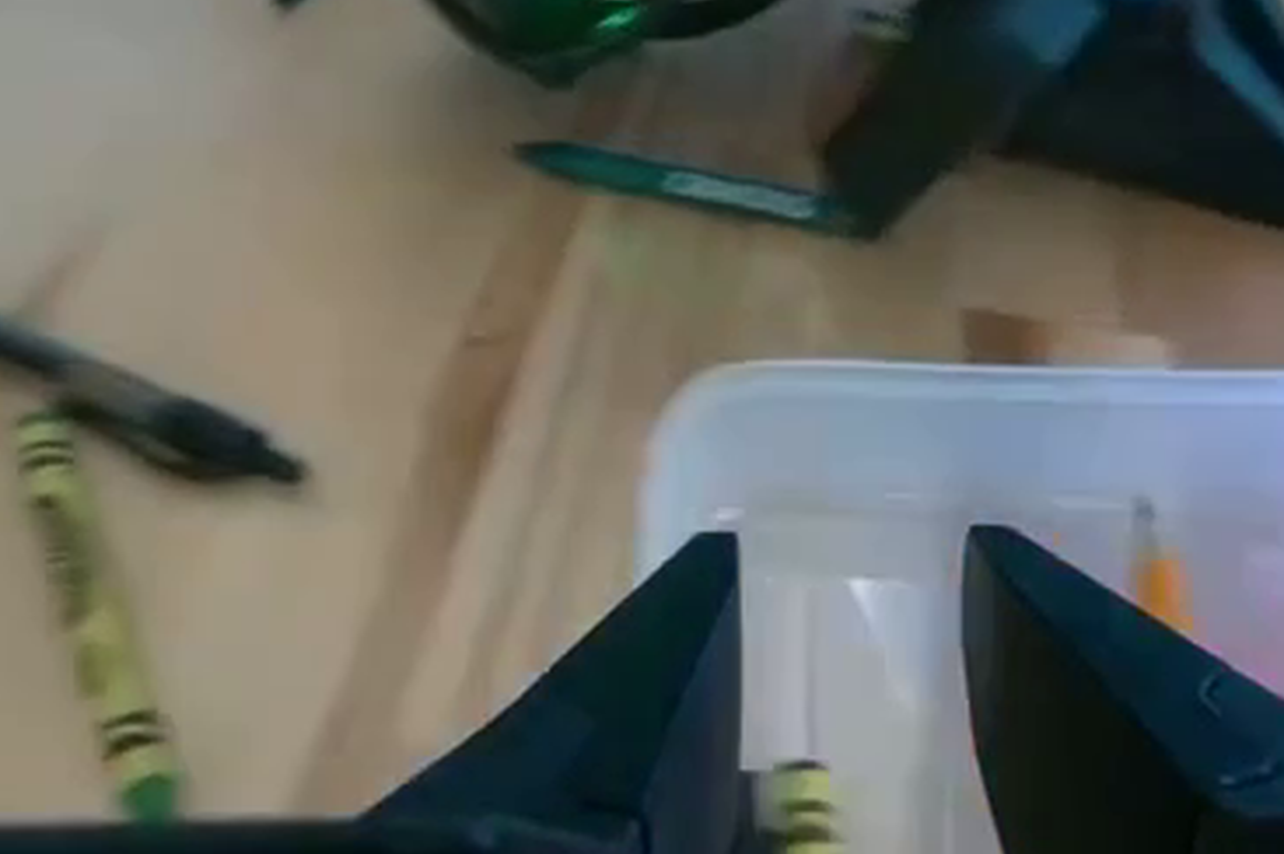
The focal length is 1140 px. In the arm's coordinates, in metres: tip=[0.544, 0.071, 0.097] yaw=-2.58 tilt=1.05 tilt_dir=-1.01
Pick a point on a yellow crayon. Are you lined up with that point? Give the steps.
Yellow crayon: pixel (799, 852)
Spot straight below the gripper: (802, 849)
Error right in the picture ≈ -0.001 m
Error up in the picture ≈ 0.001 m
Picture right, in the arm's axes = (cos(yaw), sin(yaw)) = (cos(-2.58), sin(-2.58)) = (-0.846, -0.533)
Picture up, in the arm's axes = (-sin(yaw), cos(yaw)) = (0.533, -0.846)
Move = error right × picture right + error up × picture up = -0.001 × (-0.846, -0.533) + 0.001 × (0.533, -0.846) = (0.001, 0.000) m
Target = tip + move = (0.544, 0.071) + (0.001, 0.000) = (0.545, 0.071) m
Length of the move = √(0.001² + 0.000²) = 0.001 m
Lined up (within 0.02 m)? 0.001 < 0.02, so yes
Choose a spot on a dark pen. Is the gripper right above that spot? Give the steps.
Dark pen: pixel (40, 362)
Spot straight below the gripper: (802, 849)
Error right in the picture ≈ -0.147 m
Error up in the picture ≈ 0.089 m
Picture right, in the arm's axes = (cos(yaw), sin(yaw)) = (cos(-2.58), sin(-2.58)) = (-0.846, -0.533)
Picture up, in the arm's axes = (-sin(yaw), cos(yaw)) = (0.533, -0.846)
Move = error right × picture right + error up × picture up = -0.147 × (-0.846, -0.533) + 0.089 × (0.533, -0.846) = (0.172, 0.003) m
Target = tip + move = (0.544, 0.071) + (0.172, 0.003) = (0.716, 0.074) m
Length of the move = √(0.172² + 0.003²) = 0.172 m
Lined up (within 0.02 m)? 0.172 ≥ 0.02, so no
